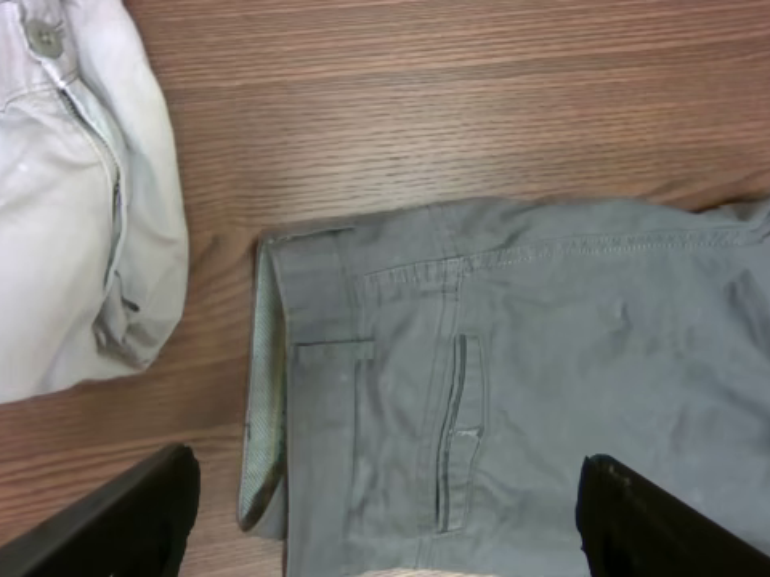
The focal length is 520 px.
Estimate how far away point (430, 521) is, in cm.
36.8
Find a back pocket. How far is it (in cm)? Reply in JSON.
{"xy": [466, 406], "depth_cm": 36.7}
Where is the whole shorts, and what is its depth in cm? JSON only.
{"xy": [502, 337], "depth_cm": 36.8}
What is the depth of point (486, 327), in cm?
36.5
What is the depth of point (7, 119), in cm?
26.0
